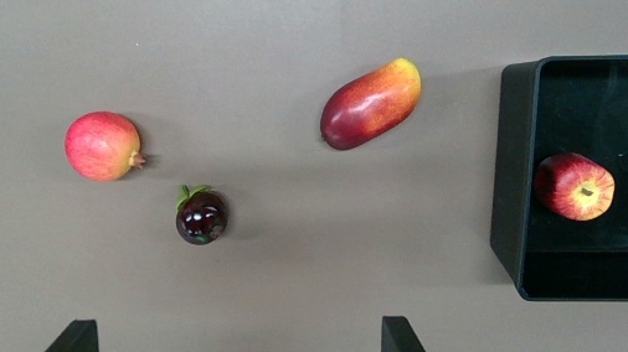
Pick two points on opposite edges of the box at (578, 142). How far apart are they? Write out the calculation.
Physical size ≈ 25.4 cm
Edge pixels: (578, 57), (578, 299)
Size in the image = 299 − 57 = 242 px
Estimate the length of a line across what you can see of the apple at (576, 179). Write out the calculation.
Physical size ≈ 6.3 cm
Edge pixels: (559, 214), (587, 159)
Size in the image = √((587 − 559)² + (214 − 159)²) = 62 px
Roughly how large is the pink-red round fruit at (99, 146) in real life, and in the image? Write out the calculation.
Physical size ≈ 7.7 cm
Edge pixels: (67, 158), (137, 134)
Size in the image = √((137 − 67)² + (158 − 134)²) = 74 px
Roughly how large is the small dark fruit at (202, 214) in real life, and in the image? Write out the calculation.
Physical size ≈ 6.5 cm
Edge pixels: (202, 186), (202, 244)
Size in the image = 244 − 186 = 58 px
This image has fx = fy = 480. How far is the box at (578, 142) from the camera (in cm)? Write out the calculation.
Depth = focal length × physical size / size in the image = 480 × 25.4 / 242 = 50.4 cm
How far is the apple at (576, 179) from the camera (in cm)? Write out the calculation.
Depth = focal length × physical size / size in the image = 480 × 6.3 / 62 = 48.8 cm
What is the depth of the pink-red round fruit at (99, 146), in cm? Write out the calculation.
Depth = focal length × physical size / size in the image = 480 × 7.7 / 74 = 49.9 cm
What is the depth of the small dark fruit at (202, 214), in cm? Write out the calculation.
Depth = focal length × physical size / size in the image = 480 × 6.5 / 58 = 53.8 cm
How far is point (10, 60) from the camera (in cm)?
55.6
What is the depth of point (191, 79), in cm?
54.7
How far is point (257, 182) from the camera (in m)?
0.57
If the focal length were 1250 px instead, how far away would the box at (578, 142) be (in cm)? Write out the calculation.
Depth = focal length × physical size / size in the image = 1250 × 25.4 / 242 = 131.2 cm
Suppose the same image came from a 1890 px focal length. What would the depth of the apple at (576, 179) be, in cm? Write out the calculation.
Depth = focal length × physical size / size in the image = 1890 × 6.3 / 62 = 192.0 cm
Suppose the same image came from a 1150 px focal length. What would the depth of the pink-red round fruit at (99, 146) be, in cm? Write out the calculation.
Depth = focal length × physical size / size in the image = 1150 × 7.7 / 74 = 119.7 cm
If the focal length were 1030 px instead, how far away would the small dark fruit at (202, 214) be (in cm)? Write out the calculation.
Depth = focal length × physical size / size in the image = 1030 × 6.5 / 58 = 115.4 cm
